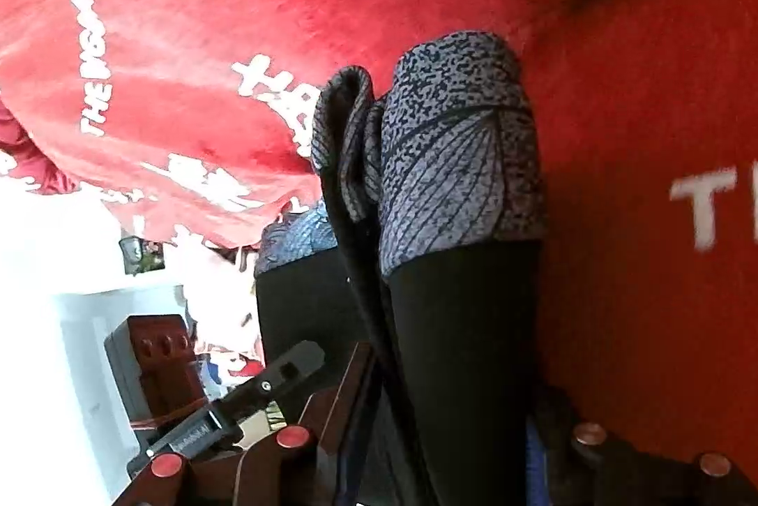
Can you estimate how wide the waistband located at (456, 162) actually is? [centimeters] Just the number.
3.5

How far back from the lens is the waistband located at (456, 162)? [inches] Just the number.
3.3

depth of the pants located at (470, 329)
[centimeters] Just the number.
8.8

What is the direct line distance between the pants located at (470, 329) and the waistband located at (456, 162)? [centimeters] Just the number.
3.4

